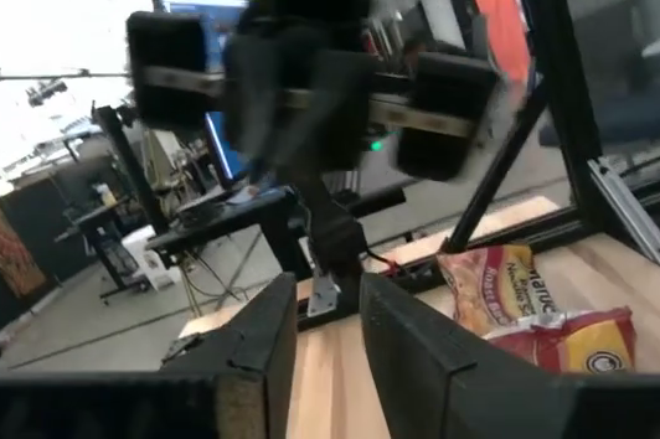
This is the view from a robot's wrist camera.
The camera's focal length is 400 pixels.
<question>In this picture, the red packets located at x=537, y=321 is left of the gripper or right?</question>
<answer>Right, judging by the image.</answer>
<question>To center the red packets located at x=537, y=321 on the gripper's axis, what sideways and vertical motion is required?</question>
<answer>Shift 6.7 in right and 4.6 in down.</answer>
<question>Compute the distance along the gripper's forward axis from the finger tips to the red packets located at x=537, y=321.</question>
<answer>Roughly 6.1 in.</answer>
